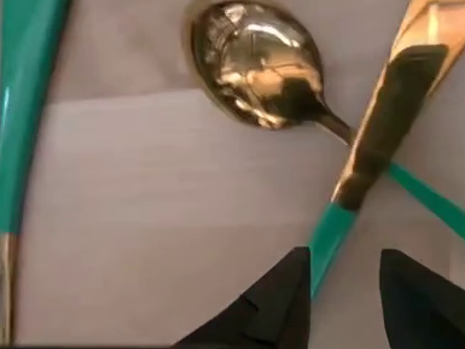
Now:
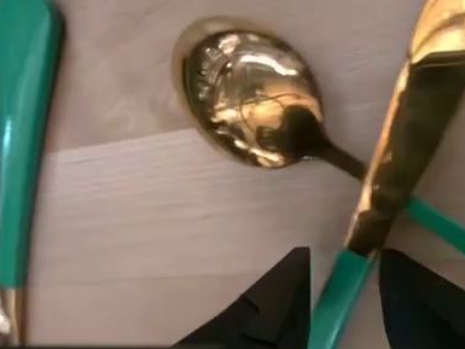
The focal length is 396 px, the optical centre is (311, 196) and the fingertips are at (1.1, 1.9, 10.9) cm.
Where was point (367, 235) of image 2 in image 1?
[352, 193]
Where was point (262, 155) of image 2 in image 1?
[263, 116]
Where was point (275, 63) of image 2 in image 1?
[279, 33]
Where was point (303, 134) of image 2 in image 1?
[302, 101]
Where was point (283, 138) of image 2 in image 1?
[283, 103]
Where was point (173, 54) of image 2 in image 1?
[181, 19]
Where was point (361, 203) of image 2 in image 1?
[348, 166]
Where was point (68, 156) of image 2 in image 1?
[72, 108]
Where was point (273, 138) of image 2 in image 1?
[274, 102]
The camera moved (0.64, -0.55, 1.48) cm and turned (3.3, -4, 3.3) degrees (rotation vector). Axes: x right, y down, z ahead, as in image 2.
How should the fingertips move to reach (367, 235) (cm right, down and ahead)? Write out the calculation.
Match in image 1: (352, 193)
Lens distortion: small
With the camera's turn undone = (352, 193) rotated by (-3.3, 4, -3.3) degrees = (381, 213)
Shift in y = 213 - 235 = -22 px
Pixels from centre = 213 - 196 = 17 px
Depth = (focal length × move down - pixels from centre × move ahead) / shift = (396 × (-0.55) - 17 × 1.48) / (-22) = (-217.8 - 25.16) / (-22) = -242.96 / (-22) = 11.0 cm
Right of the camera = (x - centre x) × depth / focal length = (367 - 311) × 11.0 / 396 = 1.6 cm
Down from the camera = (y - centre y) × depth / focal length = (235 - 196) × 11.0 / 396 = 1.1 cm
From the fingertips = (right, down, depth) - fingertips = (1.6, 1.1, 11.0) - (1.1, 1.9, 10.9) = (0.5, -0.8, 0.1) cm
Would closing now pinch that exact spot? yes
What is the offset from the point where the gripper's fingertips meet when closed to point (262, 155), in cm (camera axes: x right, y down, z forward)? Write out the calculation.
Match in image 1: (263, 116)
Lens distortion: small
With the camera's turn undone = (263, 116) rotated by (-3.3, 4, -3.3) degrees = (287, 142)
Shift in x = 287 - 262 = 25 px
Pixels from centre = 287 - 311 = -24 px
Depth = (focal length × move right - pixels from centre × move ahead) / shift = (396 × 0.64 - (-24) × 1.48) / 25 = (253.44 - (-35.52)) / 25 = 288.96 / 25 = 11.6 cm
Right of the camera = (x - centre x) × depth / focal length = (262 - 311) × 11.6 / 396 = -1.4 cm
Down from the camera = (y - centre y) × depth / focal length = (155 - 196) × 11.6 / 396 = -1.2 cm
From the fingertips = (right, down, depth) - fingertips = (-1.4, -1.2, 11.6) - (1.1, 1.9, 10.9) = (-2.5, -3.1, 0.7) cm
Would closing now pinch that exact spot? no
